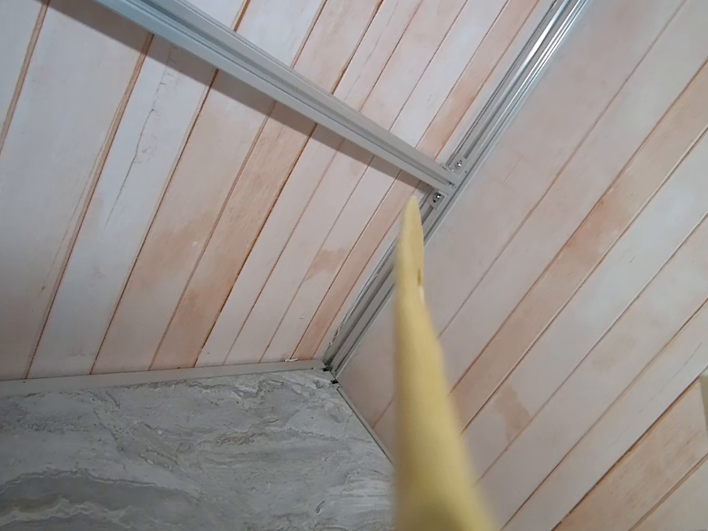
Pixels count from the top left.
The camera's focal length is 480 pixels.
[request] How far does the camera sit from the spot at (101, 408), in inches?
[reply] 21.1 in or so.
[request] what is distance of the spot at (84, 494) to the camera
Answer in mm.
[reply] Approximately 453 mm.
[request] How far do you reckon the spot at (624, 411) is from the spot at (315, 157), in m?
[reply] They're about 0.528 m apart.
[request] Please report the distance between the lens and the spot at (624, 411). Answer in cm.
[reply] Depth: 61.9 cm.
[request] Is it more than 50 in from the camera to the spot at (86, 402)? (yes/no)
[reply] No.
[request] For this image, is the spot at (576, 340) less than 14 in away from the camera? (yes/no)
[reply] No.
